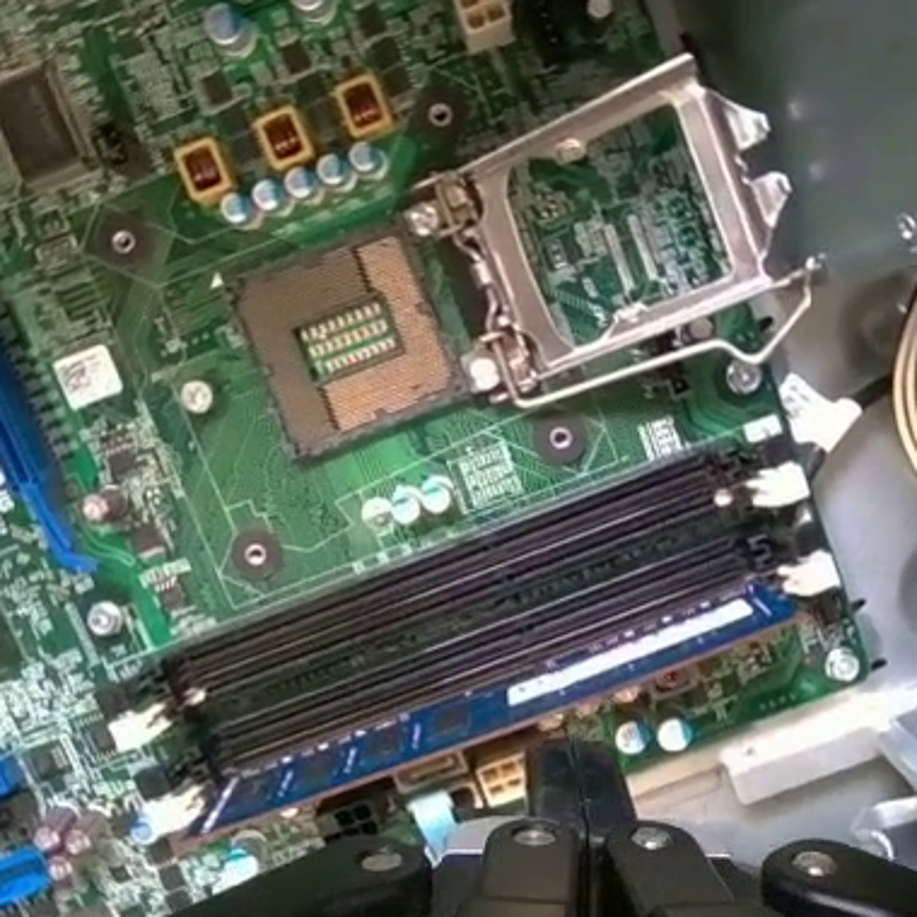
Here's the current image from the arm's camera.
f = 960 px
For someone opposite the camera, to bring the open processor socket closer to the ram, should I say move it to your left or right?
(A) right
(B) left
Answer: B
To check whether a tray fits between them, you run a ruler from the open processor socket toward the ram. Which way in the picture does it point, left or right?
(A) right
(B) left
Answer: A
